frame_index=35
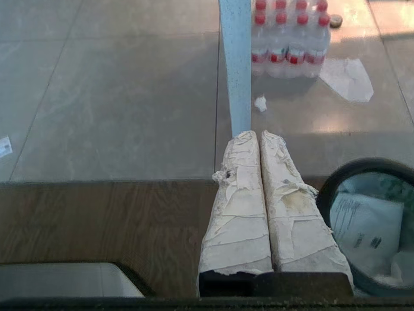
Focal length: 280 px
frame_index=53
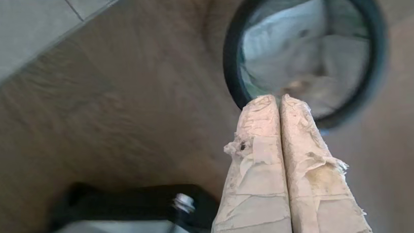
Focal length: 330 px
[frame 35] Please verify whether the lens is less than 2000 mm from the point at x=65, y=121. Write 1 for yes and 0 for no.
1
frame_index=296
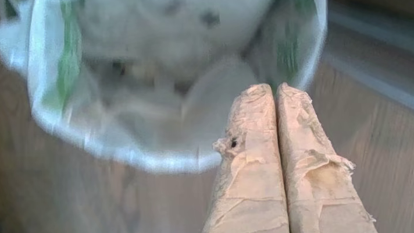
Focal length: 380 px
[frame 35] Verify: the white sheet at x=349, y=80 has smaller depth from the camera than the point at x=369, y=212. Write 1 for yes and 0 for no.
0
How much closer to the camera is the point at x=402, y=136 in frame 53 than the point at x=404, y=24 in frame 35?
251 mm
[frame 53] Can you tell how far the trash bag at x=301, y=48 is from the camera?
~521 mm
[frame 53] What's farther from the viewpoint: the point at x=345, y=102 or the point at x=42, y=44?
the point at x=42, y=44
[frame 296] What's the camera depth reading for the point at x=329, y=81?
~573 mm
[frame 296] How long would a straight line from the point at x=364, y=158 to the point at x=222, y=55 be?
~385 mm
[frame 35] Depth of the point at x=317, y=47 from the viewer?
~851 mm
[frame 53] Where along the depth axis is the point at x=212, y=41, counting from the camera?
~714 mm
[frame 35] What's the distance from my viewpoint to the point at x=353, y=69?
~946 mm
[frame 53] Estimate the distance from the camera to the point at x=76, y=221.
~551 mm
